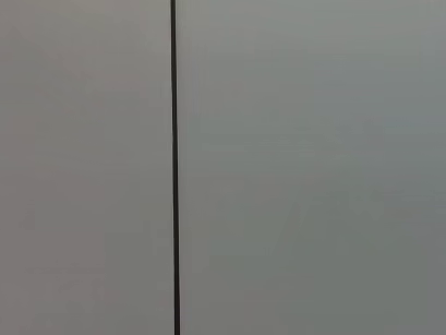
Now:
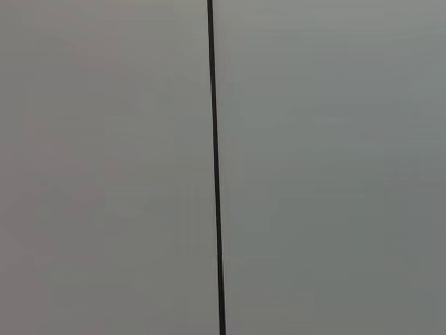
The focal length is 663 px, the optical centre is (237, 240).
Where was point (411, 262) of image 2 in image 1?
[369, 279]
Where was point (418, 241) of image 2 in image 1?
[376, 258]
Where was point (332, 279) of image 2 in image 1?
[288, 296]
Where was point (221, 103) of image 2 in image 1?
[181, 114]
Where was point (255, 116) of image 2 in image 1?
[215, 128]
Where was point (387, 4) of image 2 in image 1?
[350, 21]
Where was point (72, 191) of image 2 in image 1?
[24, 201]
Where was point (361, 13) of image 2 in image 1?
[324, 29]
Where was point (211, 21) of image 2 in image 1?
[172, 32]
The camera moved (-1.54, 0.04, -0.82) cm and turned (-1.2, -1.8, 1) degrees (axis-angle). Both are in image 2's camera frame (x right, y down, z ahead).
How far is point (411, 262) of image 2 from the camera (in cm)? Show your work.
Match in image 1: (369, 279)
Lens distortion: small
Corrected for the turn = (369, 279) rotated by (1.2, 1.8, -1) degrees = (391, 263)
Disparity in x = 391 - 411 = -20 px
Pixels from centre = 391 - 237 = 154 px
Depth = (focal length * move right - pixels from centre * move ahead) / disparity = (663 * (-1.54) - 154 * (-0.82)) / (-20) = (-1021.02 - (-126.28)) / (-20) = -894.74 / (-20) = 44.7 cm
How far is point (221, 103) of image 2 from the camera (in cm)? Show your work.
Match in image 1: (181, 114)
Lens distortion: small
Corrected for the turn = (181, 114) rotated by (1.2, 1.8, -1) degrees = (199, 101)
Disparity in x = 199 - 221 = -22 px
Pixels from centre = 199 - 237 = -38 px
Depth = (focal length * move right - pixels from centre * move ahead) / disparity = (663 * (-1.54) - (-38) * (-0.82)) / (-22) = (-1021.02 - 31.16) / (-22) = -1052.18 / (-22) = 47.8 cm
